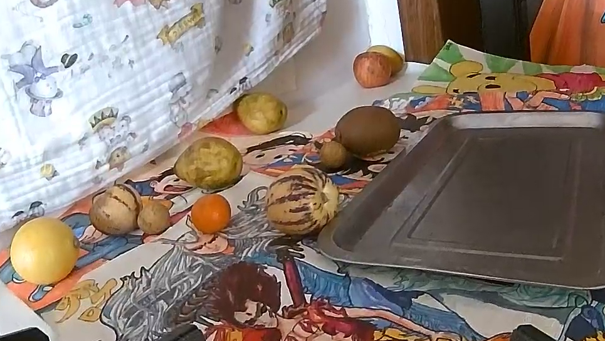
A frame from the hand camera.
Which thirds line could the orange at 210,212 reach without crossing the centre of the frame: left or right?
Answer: left
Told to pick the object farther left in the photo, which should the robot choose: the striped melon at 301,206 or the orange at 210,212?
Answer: the orange
